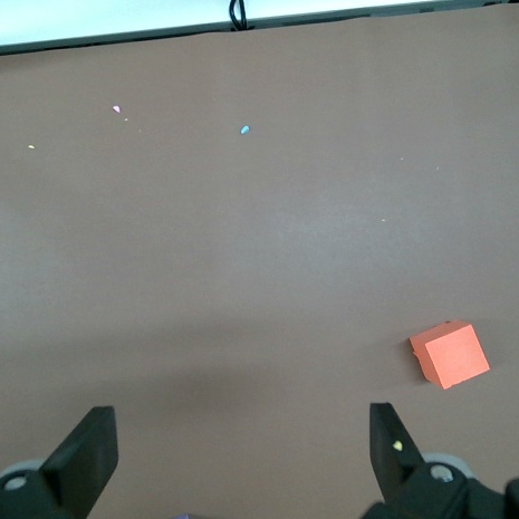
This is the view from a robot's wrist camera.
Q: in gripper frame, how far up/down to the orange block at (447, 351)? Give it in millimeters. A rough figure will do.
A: down 96
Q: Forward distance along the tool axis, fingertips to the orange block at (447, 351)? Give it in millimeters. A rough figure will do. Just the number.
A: 335
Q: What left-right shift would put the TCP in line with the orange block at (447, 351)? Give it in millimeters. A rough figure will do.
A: right 221
